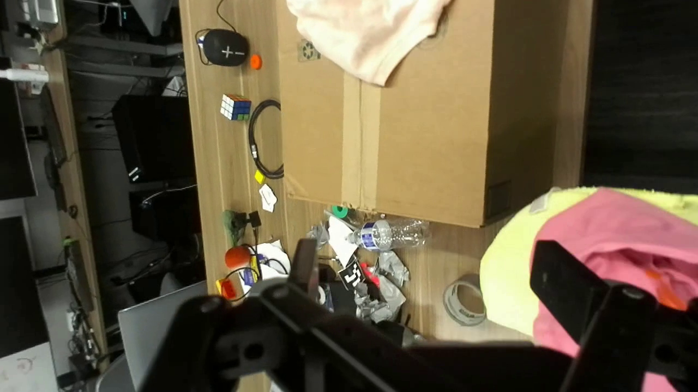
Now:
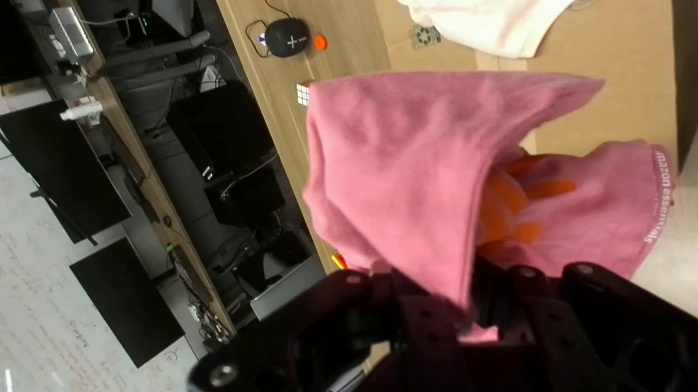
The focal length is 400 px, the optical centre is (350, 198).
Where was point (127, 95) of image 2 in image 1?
[81, 77]
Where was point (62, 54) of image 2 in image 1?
[27, 17]
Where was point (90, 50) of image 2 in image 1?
[55, 20]
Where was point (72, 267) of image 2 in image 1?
out of view
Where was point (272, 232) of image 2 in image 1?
[188, 257]
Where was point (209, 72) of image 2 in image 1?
[175, 81]
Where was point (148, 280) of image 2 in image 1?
[30, 271]
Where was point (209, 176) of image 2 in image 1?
[135, 178]
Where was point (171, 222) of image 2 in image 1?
[77, 213]
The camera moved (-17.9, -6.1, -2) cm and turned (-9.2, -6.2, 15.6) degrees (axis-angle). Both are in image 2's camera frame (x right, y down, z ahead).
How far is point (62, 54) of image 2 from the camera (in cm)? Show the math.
In image 1: (27, 17)
Lens distortion: small
With the camera's turn undone = (27, 17) rotated by (9.2, 6.2, -15.6) degrees = (31, 44)
Parallax in x = 31 - 62 = -31 px
Pixels from centre = 31 - 350 = -319 px
Depth = (focal length · move right - pixels from centre · move ahead) / parallax = (400 · (-17.9) - (-319) · (-2)) / (-31) = (-7160 - 638) / (-31) = -7798 / (-31) = 251.5 cm
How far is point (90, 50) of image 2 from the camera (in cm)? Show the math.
In image 1: (55, 20)
Lens distortion: small
With the camera's turn undone = (55, 20) rotated by (9.2, 6.2, -15.6) degrees = (56, 38)
Parallax in x = 56 - 90 = -34 px
Pixels from centre = 56 - 350 = -294 px
Depth = (focal length · move right - pixels from centre · move ahead) / parallax = (400 · (-17.9) - (-294) · (-2)) / (-34) = (-7160 - 588) / (-34) = -7748 / (-34) = 227.9 cm
